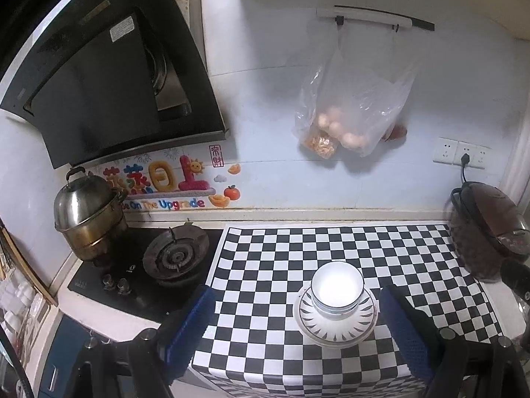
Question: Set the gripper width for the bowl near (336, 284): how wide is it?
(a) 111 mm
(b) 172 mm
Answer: a

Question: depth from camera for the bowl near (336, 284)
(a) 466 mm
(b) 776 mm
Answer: a

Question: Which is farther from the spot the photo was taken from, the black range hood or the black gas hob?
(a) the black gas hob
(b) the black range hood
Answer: a

